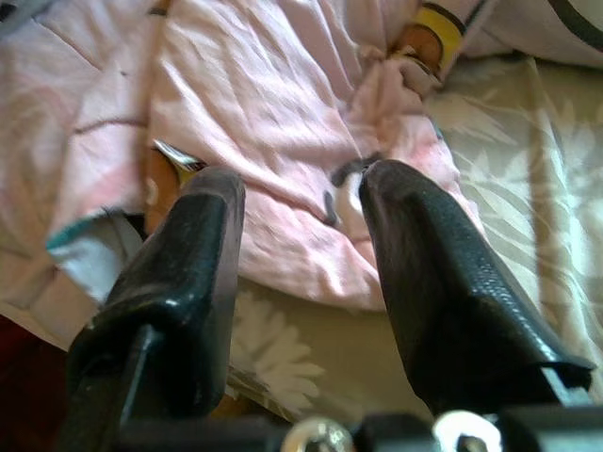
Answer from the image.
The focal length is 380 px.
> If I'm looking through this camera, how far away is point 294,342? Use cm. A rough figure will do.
Roughly 22 cm.
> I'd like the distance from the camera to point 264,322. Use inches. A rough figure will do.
Its depth is about 9 in.
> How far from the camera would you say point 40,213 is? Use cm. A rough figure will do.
22 cm, roughly.
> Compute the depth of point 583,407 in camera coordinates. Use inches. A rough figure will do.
Its depth is about 2 in.
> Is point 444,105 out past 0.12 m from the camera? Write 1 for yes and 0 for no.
1
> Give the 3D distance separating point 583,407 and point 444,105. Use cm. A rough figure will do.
roughly 25 cm
